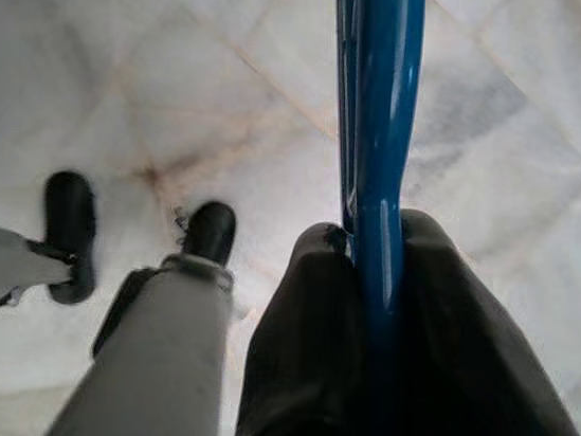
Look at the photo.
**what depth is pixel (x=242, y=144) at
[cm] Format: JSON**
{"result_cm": 63.1}

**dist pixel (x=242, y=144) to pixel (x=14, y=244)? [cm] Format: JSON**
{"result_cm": 31.7}

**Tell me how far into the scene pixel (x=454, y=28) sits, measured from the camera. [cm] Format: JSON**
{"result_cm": 62.9}

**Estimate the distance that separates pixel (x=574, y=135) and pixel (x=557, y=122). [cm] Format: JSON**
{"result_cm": 3.8}

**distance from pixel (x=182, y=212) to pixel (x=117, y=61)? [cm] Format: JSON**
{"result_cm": 22.9}

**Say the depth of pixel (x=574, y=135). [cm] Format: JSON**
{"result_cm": 67.9}

